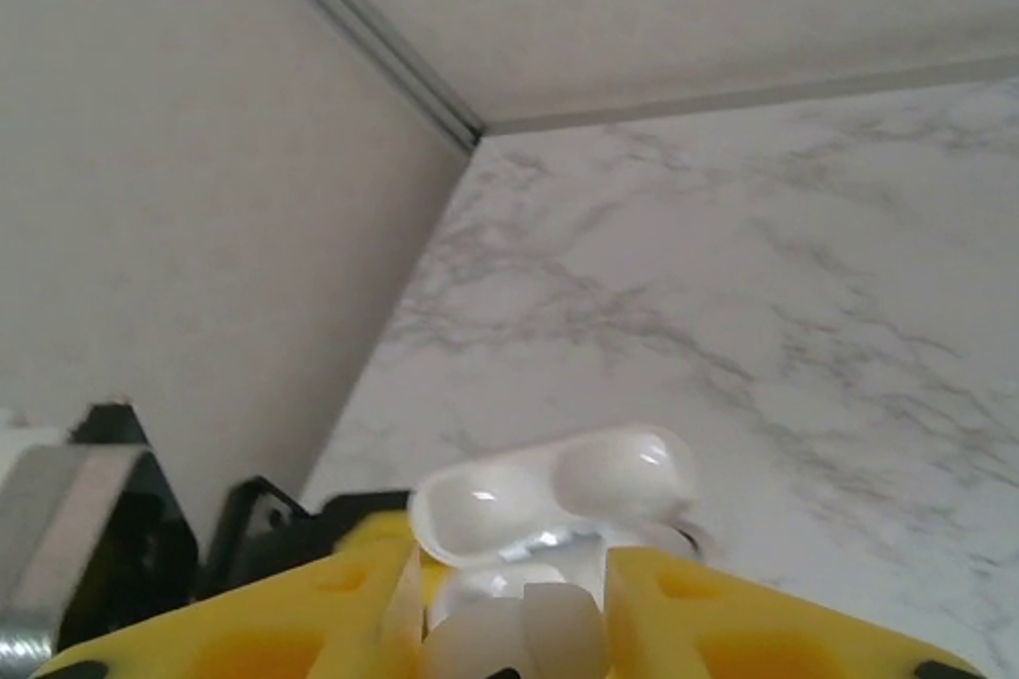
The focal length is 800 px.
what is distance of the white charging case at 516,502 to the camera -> It's 6.5 inches away.
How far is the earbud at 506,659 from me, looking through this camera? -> It's about 3.6 inches away.
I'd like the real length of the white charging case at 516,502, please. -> I'd guess 2.4 inches.
